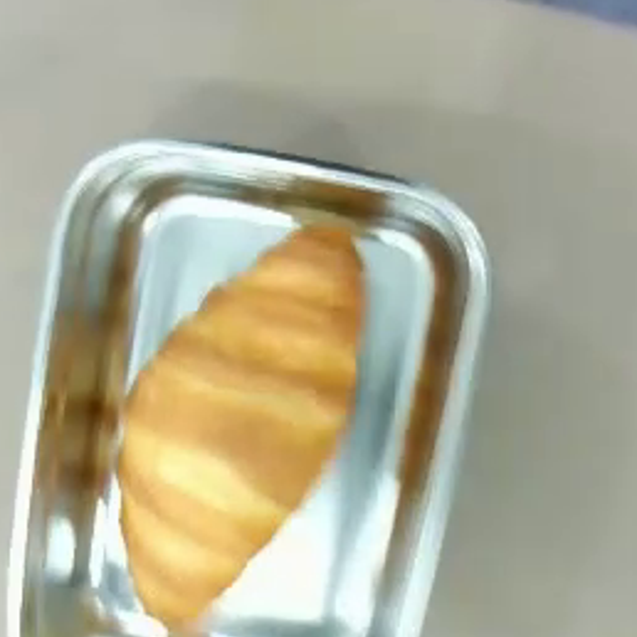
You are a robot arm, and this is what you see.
Query: In this picture, how far from the camera is the bread? (Unit: millimeters)
Result: 270
Query: Determine whether the bread is narrower than 39 millimetres. Reply YES or NO.
Result: NO.
Query: how long the bread in real life
(Unit: millimeters)
Result: 123
